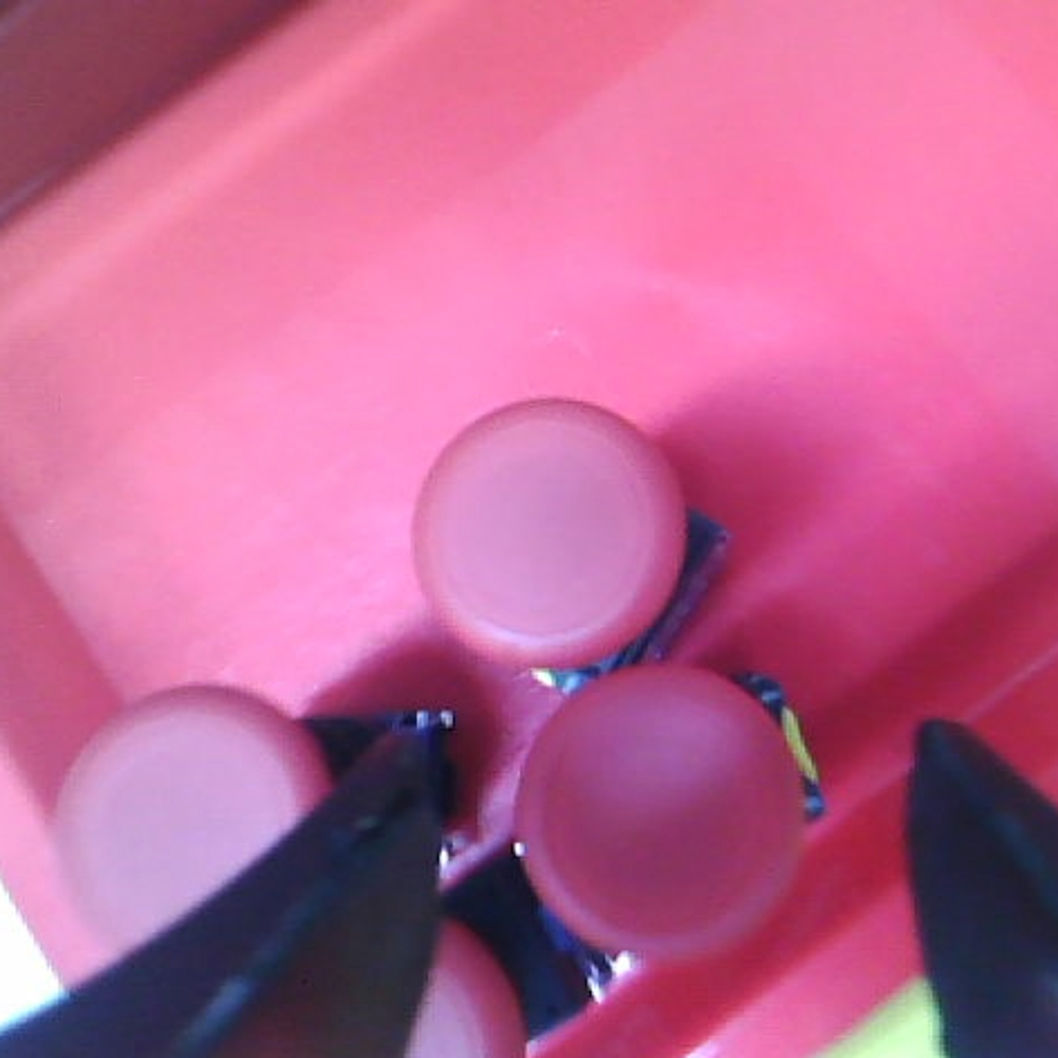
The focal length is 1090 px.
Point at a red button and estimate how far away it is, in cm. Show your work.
Pixel: (660, 794)
Endpoints: (639, 952), (680, 668)
Apparent size = sqrt((680 - 639)^2 + (952 - 668)^2) = 287 px
Actual size: about 3.4 cm
Distance = focal length * actual size / apparent size = 1090 * 3.4 / 287 = 12.9 cm
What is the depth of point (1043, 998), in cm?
7.9
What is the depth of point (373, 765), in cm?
10.3
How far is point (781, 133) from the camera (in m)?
0.24
